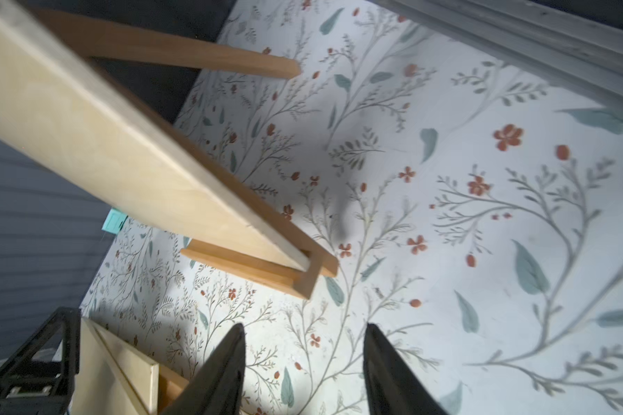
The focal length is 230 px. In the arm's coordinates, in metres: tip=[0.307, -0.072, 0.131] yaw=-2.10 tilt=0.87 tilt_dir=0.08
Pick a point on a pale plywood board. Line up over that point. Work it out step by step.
Pale plywood board: at (140, 368)
Where the gripper would land: (389, 298)
Error right in the image ~ -0.301 m
Error up in the image ~ -0.101 m
Image right, in the arm's axes = (cos(yaw), sin(yaw)) = (cos(-2.10), sin(-2.10)) = (-0.505, -0.863)
Image up, in the arm's axes = (-sin(yaw), cos(yaw)) = (0.863, -0.505)
Move = error right * image right + error up * image up = -0.301 * (-0.505, -0.863) + (-0.101) * (0.863, -0.505) = (0.065, 0.311) m
Target = tip + move = (0.307, -0.072) + (0.065, 0.311) = (0.372, 0.239) m
Distance to move = sqrt(0.065**2 + 0.311**2) = 0.318 m
Already lined up (within 0.02 m)? 0.318 >= 0.02, so no
